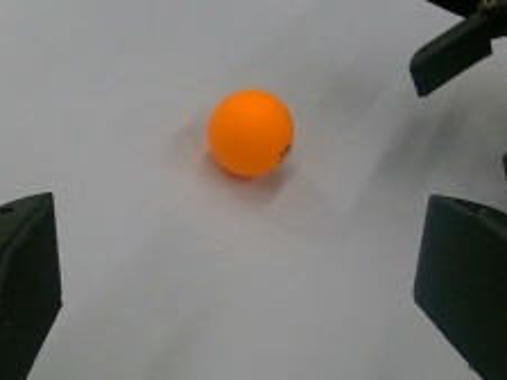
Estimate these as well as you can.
Report the depth value at the ball @ column 252, row 134. Measure in centimetres. Roughly is fine.
21 centimetres.
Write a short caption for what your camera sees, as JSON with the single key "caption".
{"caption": "An orange ball on a pale grey surface, with dark gripper parts at the edges of the view"}
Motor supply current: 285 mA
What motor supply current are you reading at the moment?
My motor supply current reads 285 mA.
Ignore everything else; how wide is the ball @ column 252, row 134 in centimetres? Roughly is fine.
4 centimetres.
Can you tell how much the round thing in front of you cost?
No, I can't tell its price from a photo.
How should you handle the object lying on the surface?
Grip gently, and don't let it roll away.
